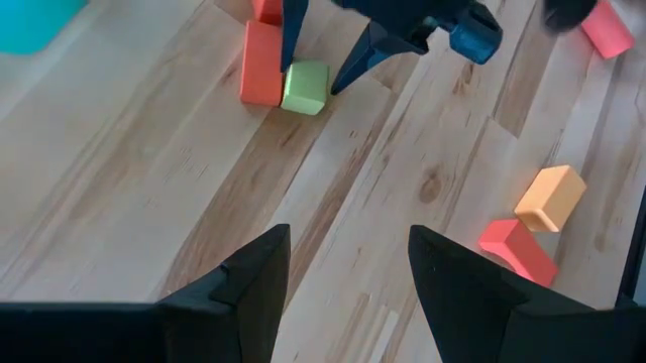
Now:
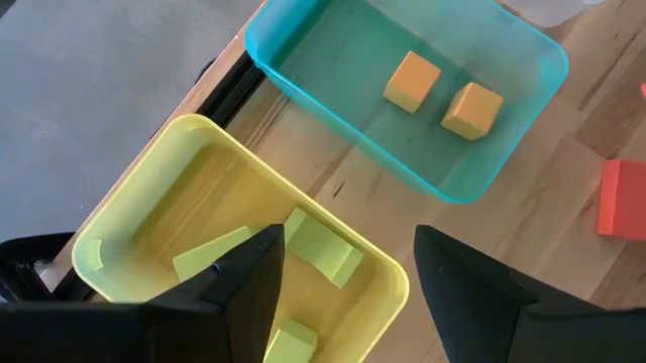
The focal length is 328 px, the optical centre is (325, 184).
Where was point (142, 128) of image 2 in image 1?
out of view
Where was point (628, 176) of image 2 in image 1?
[259, 37]
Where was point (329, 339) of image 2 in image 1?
out of view
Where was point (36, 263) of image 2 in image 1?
out of view
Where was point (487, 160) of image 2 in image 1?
out of view
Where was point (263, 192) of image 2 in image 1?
out of view
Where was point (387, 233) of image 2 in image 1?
out of view
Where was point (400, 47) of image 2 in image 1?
out of view
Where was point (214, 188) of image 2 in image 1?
out of view
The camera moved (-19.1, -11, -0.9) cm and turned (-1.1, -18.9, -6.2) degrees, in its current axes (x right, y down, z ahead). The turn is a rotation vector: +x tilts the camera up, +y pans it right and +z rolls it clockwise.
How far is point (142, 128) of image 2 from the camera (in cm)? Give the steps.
In image 1: out of view, so can't triangulate
Depth ~ 113.3 cm
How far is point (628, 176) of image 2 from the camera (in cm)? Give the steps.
In image 1: (259, 37)
Lens distortion: small
Corrected for the turn = (259, 37) rotated by (1.1, 18.9, 6.2) degrees = (385, 29)
Disparity in x = 385 - 628 = -243 px
Pixels from centre = 385 - 325 = 60 px
Depth = (focal length * move right - pixels from centre * move ahead) / disparity = (328 * (-19.1) - 60 * (-0.9)) / (-243) = (-6264.8 - (-54)) / (-243) = -6210.8 / (-243) = 25.6 cm
